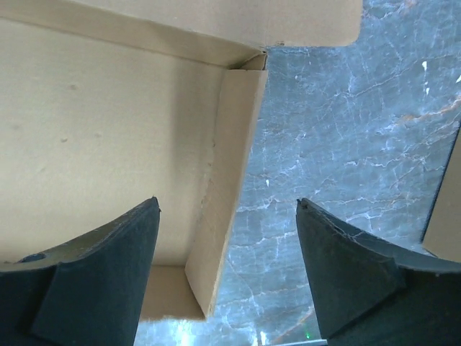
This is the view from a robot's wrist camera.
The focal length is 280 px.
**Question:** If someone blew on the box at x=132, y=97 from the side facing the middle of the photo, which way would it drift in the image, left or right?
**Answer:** left

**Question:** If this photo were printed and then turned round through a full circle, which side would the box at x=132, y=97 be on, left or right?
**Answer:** left

